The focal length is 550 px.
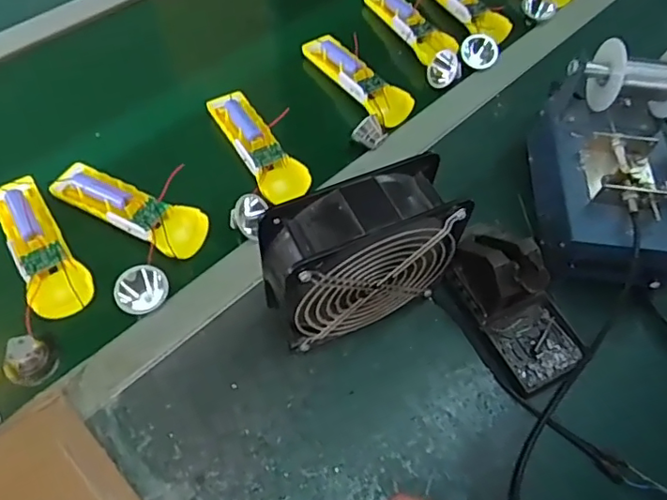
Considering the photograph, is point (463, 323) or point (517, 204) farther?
point (517, 204)

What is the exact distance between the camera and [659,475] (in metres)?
0.56

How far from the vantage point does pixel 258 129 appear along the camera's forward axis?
567 millimetres

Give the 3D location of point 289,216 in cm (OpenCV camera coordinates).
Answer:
(-3.1, -2.4, 38.2)

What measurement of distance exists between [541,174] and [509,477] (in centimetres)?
27.5

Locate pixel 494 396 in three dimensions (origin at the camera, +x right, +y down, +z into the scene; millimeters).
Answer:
(131, 119, 443)

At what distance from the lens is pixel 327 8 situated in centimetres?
87.1

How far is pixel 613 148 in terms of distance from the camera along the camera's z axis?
1.542 ft

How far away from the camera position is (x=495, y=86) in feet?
2.04

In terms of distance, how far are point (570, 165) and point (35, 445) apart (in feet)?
1.60

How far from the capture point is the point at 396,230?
0.37 meters

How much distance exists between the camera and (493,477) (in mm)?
409

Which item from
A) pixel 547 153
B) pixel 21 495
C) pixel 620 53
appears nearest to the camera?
pixel 21 495

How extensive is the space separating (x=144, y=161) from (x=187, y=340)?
0.26 metres

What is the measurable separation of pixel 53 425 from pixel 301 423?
18.5 cm

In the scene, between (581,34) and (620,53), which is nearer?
(620,53)

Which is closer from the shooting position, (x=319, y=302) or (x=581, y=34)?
(x=319, y=302)

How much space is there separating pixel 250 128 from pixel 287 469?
0.33 metres

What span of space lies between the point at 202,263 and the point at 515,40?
0.46 m

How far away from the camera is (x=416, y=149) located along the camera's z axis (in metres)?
0.61

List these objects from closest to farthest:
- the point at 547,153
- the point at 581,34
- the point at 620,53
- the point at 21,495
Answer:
the point at 21,495, the point at 620,53, the point at 547,153, the point at 581,34

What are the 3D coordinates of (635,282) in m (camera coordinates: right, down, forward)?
(0.250, 0.027, 0.450)

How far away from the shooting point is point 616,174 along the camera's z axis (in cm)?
45.4
